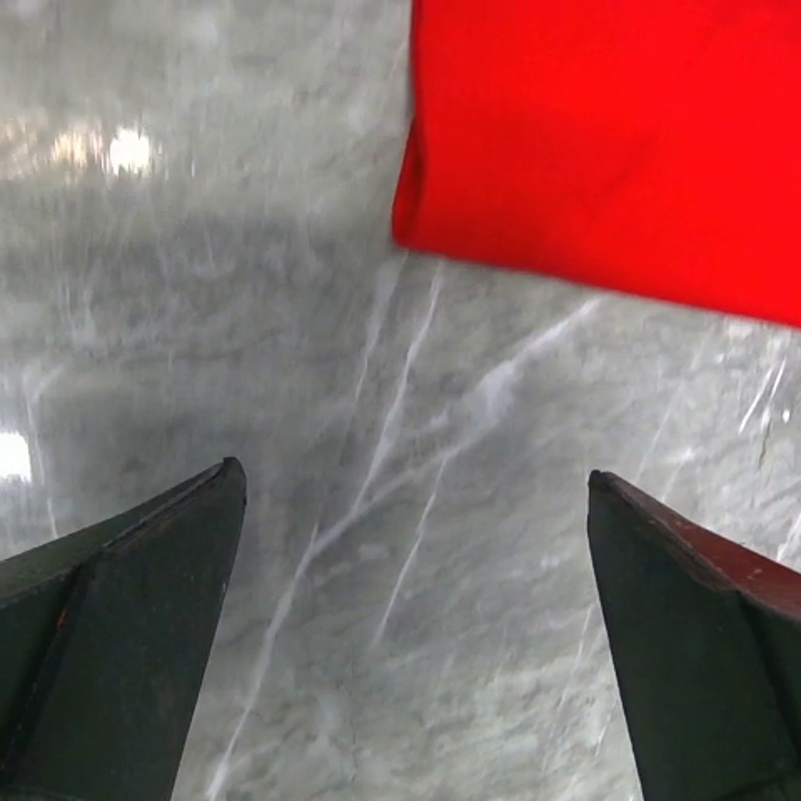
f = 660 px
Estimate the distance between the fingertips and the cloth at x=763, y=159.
around 0.144 m
